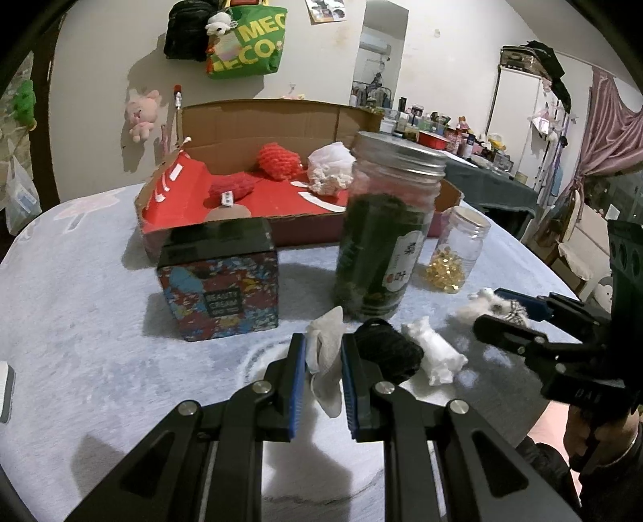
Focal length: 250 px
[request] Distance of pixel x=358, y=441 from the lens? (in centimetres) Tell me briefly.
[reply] The estimated depth of pixel x=358, y=441 from the camera is 7 cm.
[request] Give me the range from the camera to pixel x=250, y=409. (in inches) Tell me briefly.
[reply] In camera coordinates, pixel x=250, y=409 has a depth of 3 in.
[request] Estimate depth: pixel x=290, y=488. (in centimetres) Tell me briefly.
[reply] In this image, the depth of pixel x=290, y=488 is roughly 9 cm.
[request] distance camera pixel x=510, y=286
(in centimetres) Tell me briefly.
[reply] Pixel x=510, y=286 appears at a camera distance of 25 cm.
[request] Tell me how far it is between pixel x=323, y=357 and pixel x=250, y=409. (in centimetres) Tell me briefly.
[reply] The 3D distance between pixel x=323, y=357 and pixel x=250, y=409 comes to 5 cm.
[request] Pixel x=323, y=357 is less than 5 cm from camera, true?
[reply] no
